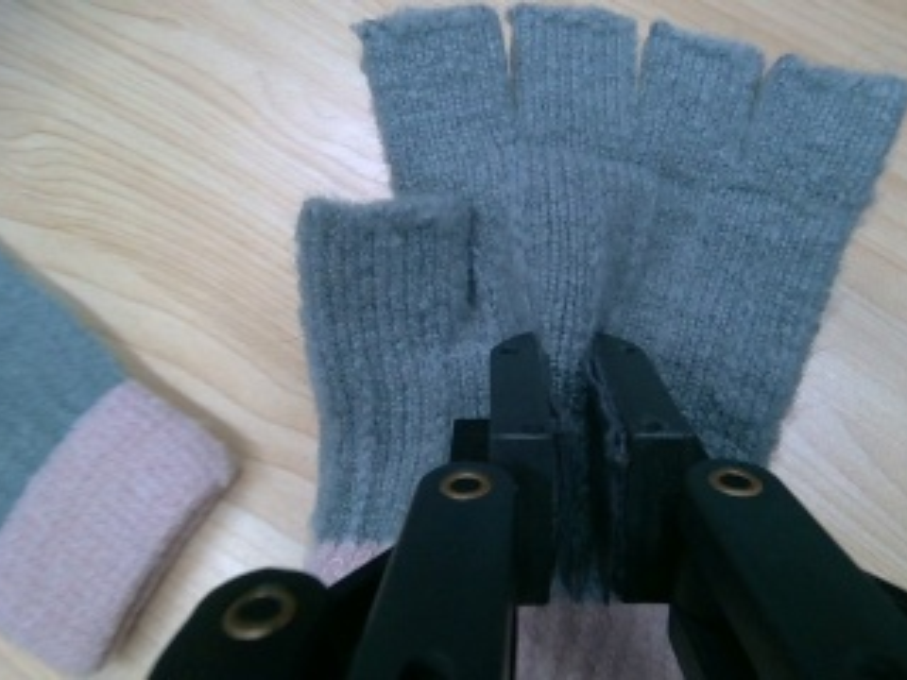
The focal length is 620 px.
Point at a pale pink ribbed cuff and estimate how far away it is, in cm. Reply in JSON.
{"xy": [131, 477], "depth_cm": 19.6}
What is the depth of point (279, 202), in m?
0.241
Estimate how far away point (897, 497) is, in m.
0.215
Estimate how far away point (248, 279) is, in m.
0.233
